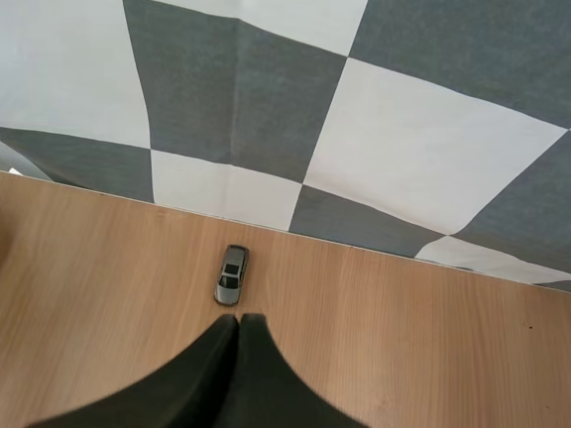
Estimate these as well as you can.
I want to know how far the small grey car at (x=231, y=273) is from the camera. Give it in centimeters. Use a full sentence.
The distance between the lens and the small grey car at (x=231, y=273) is 40.1 cm.

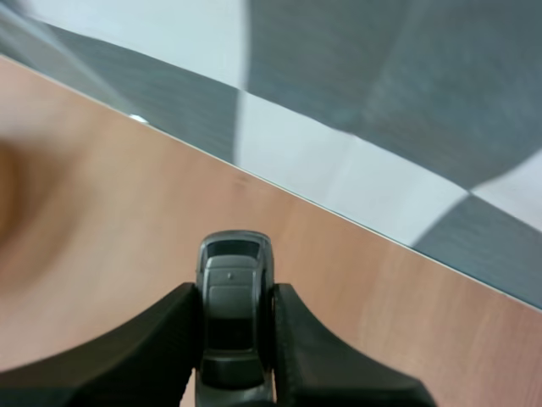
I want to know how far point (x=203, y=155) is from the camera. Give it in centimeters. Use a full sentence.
The distance between the lens and point (x=203, y=155) is 29.6 cm.

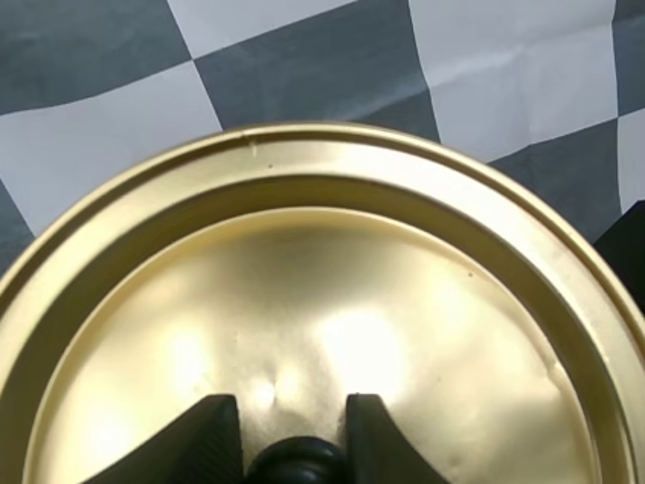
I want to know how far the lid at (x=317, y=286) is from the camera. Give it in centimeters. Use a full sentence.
The distance between the lens and the lid at (x=317, y=286) is 15.6 cm.

